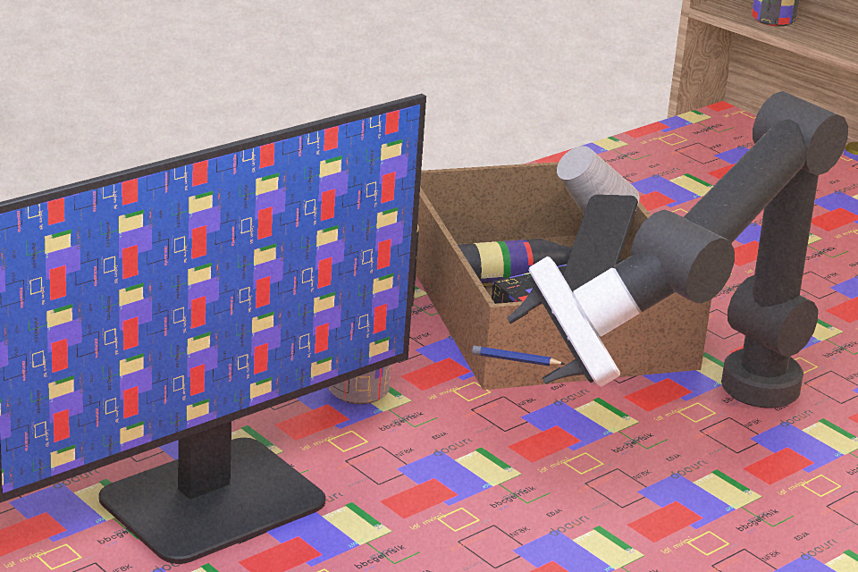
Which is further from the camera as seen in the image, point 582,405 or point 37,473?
point 582,405

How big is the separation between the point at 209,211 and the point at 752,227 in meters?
1.160

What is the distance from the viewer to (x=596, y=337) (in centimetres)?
221.8

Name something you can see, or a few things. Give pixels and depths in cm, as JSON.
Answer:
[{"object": "phone", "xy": [600, 238], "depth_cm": 267.2}]

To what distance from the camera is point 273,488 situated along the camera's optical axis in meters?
2.329

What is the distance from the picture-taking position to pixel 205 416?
224.6 cm

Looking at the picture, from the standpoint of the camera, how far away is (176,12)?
237.90 inches

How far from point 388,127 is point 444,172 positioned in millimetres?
619

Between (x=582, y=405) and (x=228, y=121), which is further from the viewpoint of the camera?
(x=228, y=121)

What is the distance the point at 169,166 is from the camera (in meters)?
2.070

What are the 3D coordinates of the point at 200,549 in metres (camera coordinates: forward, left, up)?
(2.217, 0.250, -0.288)

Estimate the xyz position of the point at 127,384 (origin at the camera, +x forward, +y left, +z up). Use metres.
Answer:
(2.153, 0.320, -0.105)

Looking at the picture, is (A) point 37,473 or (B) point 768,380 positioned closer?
(A) point 37,473

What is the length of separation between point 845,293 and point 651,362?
0.399 metres

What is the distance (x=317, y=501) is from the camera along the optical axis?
2312mm

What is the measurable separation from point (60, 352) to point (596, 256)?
842 millimetres

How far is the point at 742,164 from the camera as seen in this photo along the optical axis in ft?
7.677

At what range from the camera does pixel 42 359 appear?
2065 millimetres
